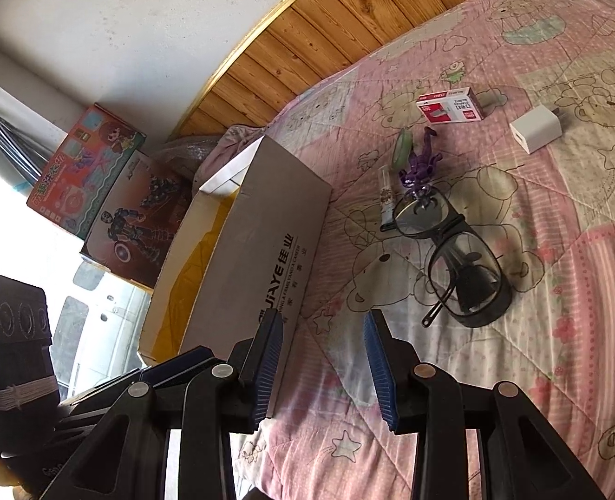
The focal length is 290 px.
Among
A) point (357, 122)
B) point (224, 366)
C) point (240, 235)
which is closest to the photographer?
point (224, 366)

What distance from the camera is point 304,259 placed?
1.097 feet

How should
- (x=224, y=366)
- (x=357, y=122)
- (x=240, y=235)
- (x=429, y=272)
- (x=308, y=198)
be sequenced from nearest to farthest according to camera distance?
(x=224, y=366), (x=429, y=272), (x=240, y=235), (x=308, y=198), (x=357, y=122)

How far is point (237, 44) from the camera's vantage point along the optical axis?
58.0 cm

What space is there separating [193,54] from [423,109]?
683 mm

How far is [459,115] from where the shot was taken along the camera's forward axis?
250mm

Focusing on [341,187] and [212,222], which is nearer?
[341,187]

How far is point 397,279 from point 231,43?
0.707 m

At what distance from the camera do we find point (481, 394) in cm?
6.5

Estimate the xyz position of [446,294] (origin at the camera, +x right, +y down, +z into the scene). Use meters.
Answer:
(0.102, 0.034, 0.191)

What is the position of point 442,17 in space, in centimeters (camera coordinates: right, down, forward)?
(26.4, -46.6, 38.1)

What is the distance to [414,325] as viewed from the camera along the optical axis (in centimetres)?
20.9

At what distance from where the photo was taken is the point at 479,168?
0.719 ft

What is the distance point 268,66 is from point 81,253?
31.02 inches

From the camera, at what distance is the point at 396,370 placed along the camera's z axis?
0.080 meters

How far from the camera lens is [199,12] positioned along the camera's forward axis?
49.1cm

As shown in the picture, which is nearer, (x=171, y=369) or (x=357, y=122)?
(x=171, y=369)

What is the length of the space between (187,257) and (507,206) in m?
0.452

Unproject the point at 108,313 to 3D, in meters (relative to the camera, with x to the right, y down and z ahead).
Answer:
(-3.192, 1.035, 3.696)

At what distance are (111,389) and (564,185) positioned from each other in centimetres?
35.4

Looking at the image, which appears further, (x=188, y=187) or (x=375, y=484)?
(x=188, y=187)

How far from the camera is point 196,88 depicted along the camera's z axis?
727mm

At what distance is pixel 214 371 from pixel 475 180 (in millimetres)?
248
